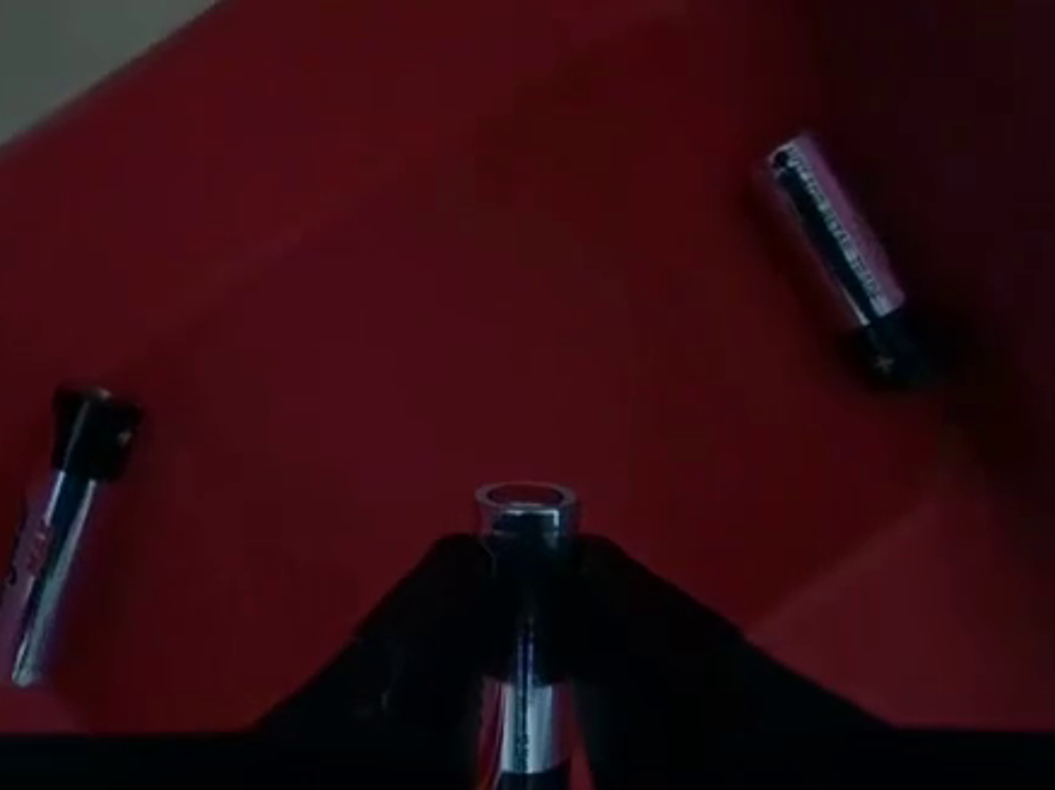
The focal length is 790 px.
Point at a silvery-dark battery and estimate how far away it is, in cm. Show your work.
Location: (95, 420)
Edge pixels: (15, 686), (102, 390)
Apparent span = √((102 − 15)² + (686 − 390)²) = 309 px
Actual span ≈ 5.3 cm
Depth = focal length × actual span / apparent span = 790 × 5.3 / 309 = 13.6 cm
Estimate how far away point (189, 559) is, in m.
0.142
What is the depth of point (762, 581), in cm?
15.1
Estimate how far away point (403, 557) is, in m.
0.145
